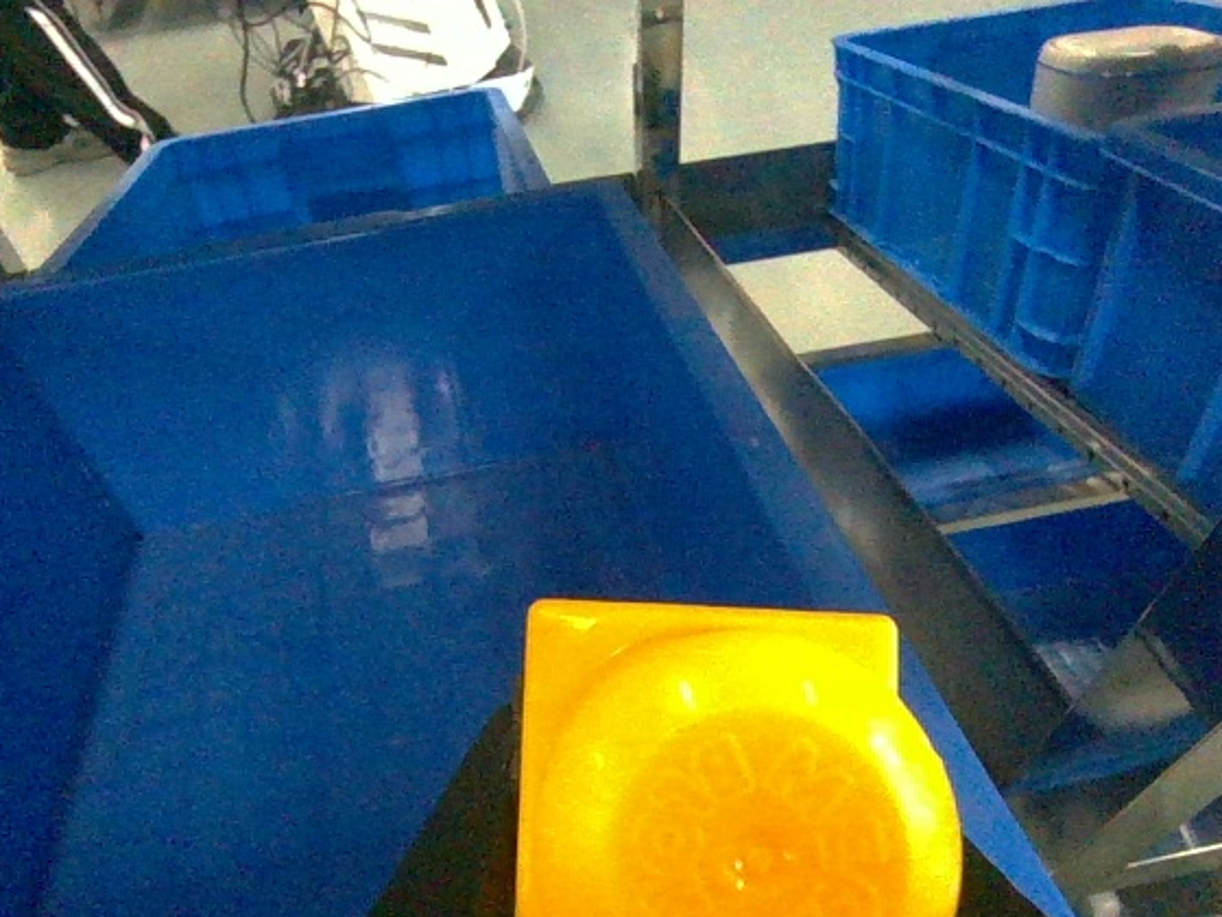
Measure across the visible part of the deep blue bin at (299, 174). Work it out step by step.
Physical size ≈ 33.6 cm
Endpoints: (94, 212), (525, 133)
Size in pixels = √((525 − 94)² + (212 − 133)²) = 438 px
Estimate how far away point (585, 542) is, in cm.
50.7
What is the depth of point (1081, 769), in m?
0.317
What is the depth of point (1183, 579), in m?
0.252
